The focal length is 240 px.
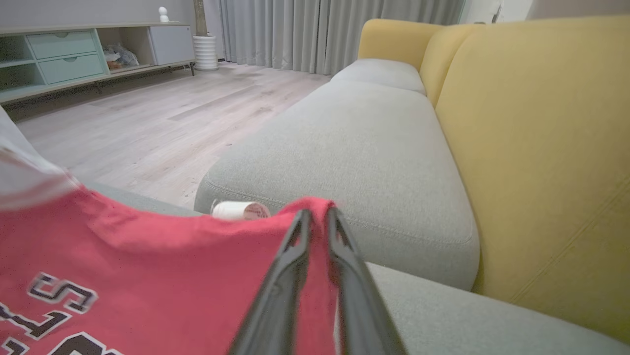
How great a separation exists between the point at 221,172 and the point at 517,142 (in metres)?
0.55

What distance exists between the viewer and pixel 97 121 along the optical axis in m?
1.48

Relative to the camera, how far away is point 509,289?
0.36m

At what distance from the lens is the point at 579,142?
28.6 centimetres

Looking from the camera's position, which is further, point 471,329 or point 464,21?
point 464,21

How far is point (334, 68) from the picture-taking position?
3.17m

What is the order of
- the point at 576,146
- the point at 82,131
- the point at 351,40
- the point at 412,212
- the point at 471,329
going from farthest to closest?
the point at 351,40 → the point at 82,131 → the point at 412,212 → the point at 576,146 → the point at 471,329

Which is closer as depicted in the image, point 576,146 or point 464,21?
point 576,146

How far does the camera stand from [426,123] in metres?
0.80

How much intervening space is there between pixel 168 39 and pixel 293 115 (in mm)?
2291

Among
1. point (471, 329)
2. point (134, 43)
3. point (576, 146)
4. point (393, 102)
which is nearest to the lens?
point (471, 329)

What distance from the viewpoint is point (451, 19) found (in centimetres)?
259.2

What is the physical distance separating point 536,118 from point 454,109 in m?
0.52

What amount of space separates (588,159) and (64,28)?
2475 mm

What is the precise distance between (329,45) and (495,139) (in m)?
3.12

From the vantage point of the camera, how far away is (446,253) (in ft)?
1.27

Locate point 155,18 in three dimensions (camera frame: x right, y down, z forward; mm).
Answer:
(-1593, -1779, 2336)

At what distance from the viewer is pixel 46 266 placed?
0.688 feet

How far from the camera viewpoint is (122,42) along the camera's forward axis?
209.4 cm

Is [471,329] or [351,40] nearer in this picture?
[471,329]

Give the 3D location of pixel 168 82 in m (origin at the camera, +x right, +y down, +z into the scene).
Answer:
(-1.449, -1.137, 2.355)

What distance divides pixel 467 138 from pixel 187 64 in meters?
3.11

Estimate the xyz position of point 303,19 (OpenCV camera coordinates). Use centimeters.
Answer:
(-15.0, -219.2, 295.1)
